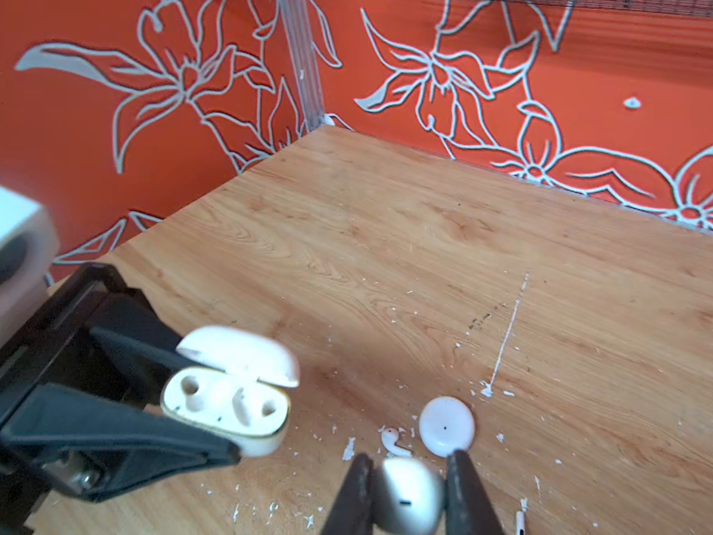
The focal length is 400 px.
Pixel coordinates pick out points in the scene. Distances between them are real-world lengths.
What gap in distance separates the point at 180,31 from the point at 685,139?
0.771 m

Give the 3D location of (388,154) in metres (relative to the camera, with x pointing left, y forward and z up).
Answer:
(-0.065, 0.752, 0.203)

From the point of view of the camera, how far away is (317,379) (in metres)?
0.433

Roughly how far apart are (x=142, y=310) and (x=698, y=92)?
2.036 ft

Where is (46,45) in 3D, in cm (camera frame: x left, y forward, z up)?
(39.3, 56.0, 27.0)

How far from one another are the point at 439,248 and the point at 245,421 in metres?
0.409

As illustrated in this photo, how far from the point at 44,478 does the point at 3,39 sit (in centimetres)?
56.2

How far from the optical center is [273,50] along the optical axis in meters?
0.801

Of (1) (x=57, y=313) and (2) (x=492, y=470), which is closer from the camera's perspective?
(1) (x=57, y=313)

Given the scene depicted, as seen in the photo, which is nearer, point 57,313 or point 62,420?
point 62,420

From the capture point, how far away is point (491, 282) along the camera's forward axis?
0.487 meters

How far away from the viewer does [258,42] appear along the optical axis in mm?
770

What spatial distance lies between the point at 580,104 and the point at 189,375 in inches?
23.60

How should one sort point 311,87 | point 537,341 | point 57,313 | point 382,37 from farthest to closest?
point 311,87
point 382,37
point 537,341
point 57,313

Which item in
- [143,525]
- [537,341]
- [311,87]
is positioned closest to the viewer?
[143,525]

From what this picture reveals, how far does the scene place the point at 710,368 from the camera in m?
0.361

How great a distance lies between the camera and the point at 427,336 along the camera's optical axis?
0.446 m

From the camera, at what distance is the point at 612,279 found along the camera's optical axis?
0.458 meters

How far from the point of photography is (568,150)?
0.588 metres

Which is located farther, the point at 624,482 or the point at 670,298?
the point at 670,298

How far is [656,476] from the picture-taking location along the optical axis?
31.0 cm

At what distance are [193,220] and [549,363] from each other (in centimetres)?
55.8

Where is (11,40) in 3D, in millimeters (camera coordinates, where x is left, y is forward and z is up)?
(414, 535, 261)
